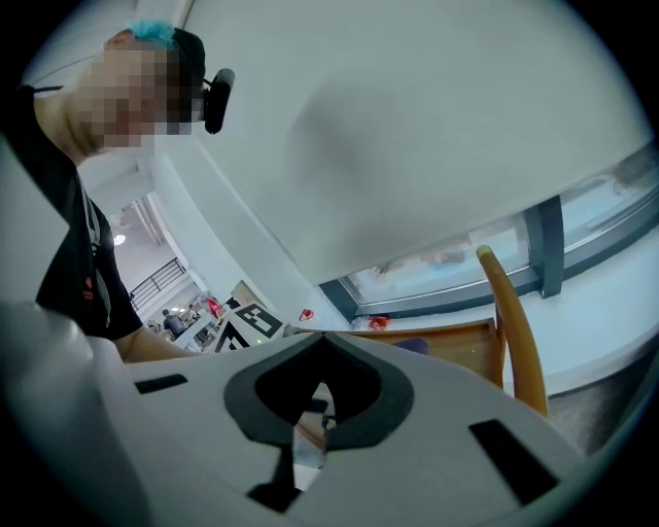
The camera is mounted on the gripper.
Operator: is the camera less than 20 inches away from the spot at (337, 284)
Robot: no
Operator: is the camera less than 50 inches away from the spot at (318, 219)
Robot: yes
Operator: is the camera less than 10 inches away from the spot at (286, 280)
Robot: no
